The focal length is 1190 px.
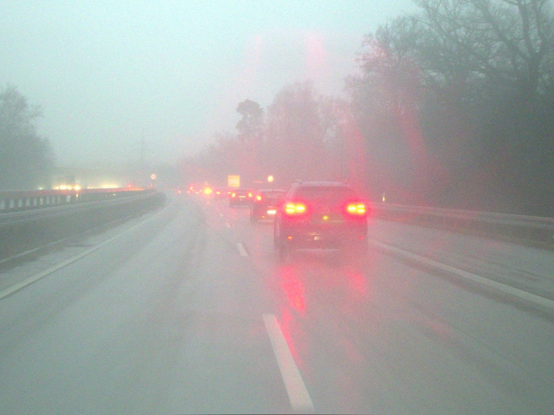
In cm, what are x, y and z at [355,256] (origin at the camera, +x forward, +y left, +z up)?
(2346, -156, -96)

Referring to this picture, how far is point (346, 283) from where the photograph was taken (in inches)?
921

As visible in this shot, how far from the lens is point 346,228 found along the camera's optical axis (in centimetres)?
2343

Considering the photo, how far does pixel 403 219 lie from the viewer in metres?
23.4

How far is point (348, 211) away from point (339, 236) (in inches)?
21.1

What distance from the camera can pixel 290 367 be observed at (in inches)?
398

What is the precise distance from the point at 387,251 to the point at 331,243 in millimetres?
1104

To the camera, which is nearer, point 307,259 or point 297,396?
point 297,396

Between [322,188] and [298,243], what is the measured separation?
3.95 ft

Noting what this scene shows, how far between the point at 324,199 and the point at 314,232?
2.29 feet

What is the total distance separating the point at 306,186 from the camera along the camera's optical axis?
23466mm

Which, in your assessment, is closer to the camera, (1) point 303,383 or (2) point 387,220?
(1) point 303,383

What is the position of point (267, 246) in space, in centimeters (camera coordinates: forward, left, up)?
(2344, 19, -78)

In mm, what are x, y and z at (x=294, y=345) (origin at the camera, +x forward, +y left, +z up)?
(11535, -165, -1334)

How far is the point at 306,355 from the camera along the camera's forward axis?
34.5 ft

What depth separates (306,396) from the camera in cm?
870

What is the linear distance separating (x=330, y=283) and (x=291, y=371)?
1363cm

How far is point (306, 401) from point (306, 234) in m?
15.0

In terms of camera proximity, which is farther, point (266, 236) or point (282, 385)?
point (266, 236)

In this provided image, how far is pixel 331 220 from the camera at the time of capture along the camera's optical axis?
23.4m

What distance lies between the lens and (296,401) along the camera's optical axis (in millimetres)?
8446
